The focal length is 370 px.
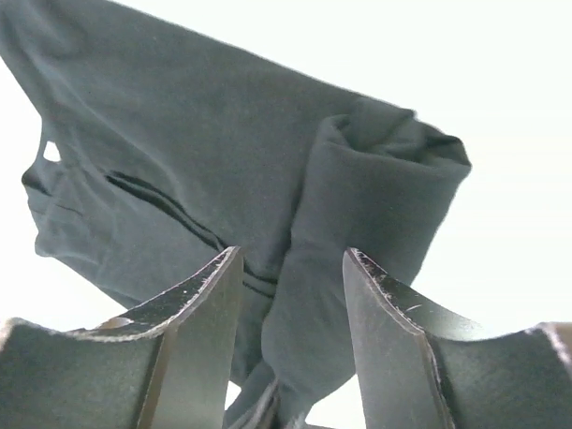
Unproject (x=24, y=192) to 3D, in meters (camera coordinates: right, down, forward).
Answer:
(-0.257, -0.022, 0.363)

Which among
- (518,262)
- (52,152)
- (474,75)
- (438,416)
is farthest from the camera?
(52,152)

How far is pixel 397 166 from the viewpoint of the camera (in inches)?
6.14

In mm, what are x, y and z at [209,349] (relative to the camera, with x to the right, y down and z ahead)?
(-20, 35, 95)

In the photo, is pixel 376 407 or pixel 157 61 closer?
pixel 376 407

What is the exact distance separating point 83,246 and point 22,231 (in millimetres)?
127

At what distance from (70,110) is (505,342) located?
0.294 m

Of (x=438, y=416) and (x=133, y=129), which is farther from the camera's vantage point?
(x=133, y=129)

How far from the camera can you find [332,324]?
195 mm

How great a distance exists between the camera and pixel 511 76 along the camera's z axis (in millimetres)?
143

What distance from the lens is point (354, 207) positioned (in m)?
0.170

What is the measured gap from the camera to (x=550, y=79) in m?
0.137

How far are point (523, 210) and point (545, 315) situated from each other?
0.058 meters

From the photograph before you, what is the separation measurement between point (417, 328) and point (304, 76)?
14.1 centimetres

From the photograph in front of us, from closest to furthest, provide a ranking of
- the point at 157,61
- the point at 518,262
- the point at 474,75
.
the point at 474,75, the point at 518,262, the point at 157,61

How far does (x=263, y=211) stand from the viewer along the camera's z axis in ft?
0.701

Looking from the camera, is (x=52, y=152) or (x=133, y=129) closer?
(x=133, y=129)

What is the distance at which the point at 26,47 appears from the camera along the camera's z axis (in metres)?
0.247

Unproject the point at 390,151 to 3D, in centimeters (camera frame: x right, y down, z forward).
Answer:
(4.8, -2.9, 16.5)

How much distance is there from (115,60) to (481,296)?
24.8cm

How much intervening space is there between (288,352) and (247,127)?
12.9 cm

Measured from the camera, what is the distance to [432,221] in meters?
0.165

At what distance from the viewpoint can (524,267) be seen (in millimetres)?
171
